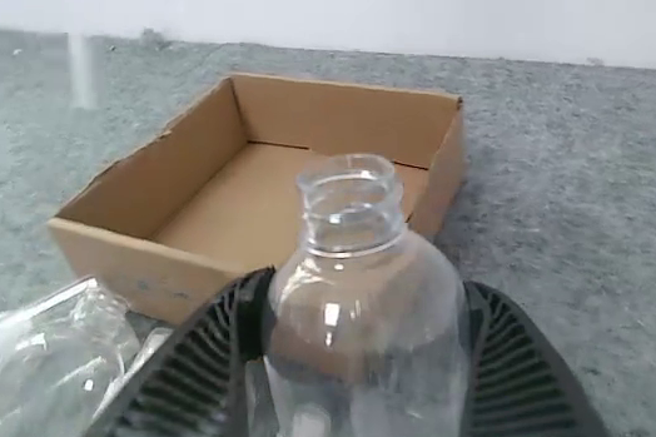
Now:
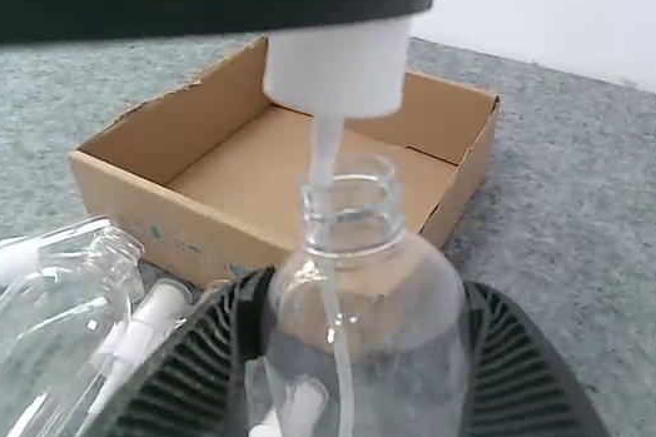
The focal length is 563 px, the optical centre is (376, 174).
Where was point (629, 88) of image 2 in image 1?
[596, 66]
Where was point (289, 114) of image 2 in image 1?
[266, 149]
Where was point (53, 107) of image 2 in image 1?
[34, 178]
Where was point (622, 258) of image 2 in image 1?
[609, 236]
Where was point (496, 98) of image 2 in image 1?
[459, 99]
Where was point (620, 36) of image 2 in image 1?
[580, 18]
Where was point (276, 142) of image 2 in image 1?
[254, 177]
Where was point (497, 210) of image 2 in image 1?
[480, 209]
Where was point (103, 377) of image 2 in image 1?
hidden
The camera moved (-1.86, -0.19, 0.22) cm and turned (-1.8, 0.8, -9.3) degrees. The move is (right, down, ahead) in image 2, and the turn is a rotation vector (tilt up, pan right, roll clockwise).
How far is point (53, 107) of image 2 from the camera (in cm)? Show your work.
Same point in image 1: (34, 178)
Lens distortion: small
With the camera's turn undone = (34, 178) rotated by (1.8, -0.8, 9.3) degrees = (28, 104)
Shift in x = 28 − 53 = -25 px
Pixels from centre = 28 − 376 = -348 px
Depth = (focal length × move right − pixels from centre × move ahead) ÷ shift = (563 × (-1.86) − (-348) × 0.22) ÷ (-25) = (-1047.18 − (-76.56)) ÷ (-25) = -970.62 ÷ (-25) = 38.8 cm
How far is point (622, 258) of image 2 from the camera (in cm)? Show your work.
Same point in image 1: (609, 236)
Lens distortion: small
With the camera's turn undone = (609, 236) rotated by (1.8, -0.8, 9.3) degrees = (587, 254)
Shift in x = 587 − 622 = -35 px
Pixels from centre = 587 − 376 = 211 px
Depth = (focal length × move right − pixels from centre × move ahead) ÷ shift = (563 × (-1.86) − 211 × 0.22) ÷ (-35) = (-1047.18 − 46.42) ÷ (-35) = -1093.6 ÷ (-35) = 31.2 cm
